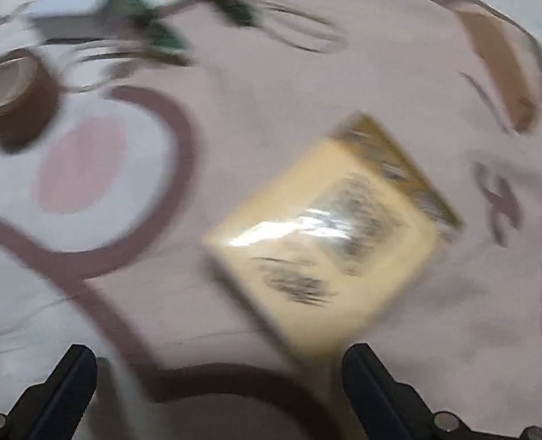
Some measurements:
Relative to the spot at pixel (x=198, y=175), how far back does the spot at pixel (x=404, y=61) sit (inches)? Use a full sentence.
Compared with the spot at pixel (x=198, y=175), the spot at pixel (x=404, y=61) is farther from the lens by 0.9 in.

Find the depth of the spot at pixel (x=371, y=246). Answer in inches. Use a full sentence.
Relative to the camera, the spot at pixel (x=371, y=246) sits at a depth of 4.1 in.

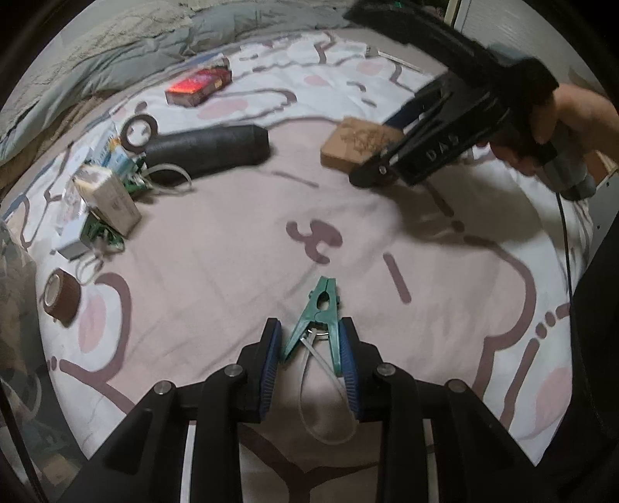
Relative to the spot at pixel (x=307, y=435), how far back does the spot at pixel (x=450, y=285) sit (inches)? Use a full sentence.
Compared with the spot at pixel (x=307, y=435), the spot at pixel (x=450, y=285) is farther from the lens by 1.5 in.

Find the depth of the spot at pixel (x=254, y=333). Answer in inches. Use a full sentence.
Relative to the camera, the spot at pixel (x=254, y=333) sits at a depth of 4.9 in.

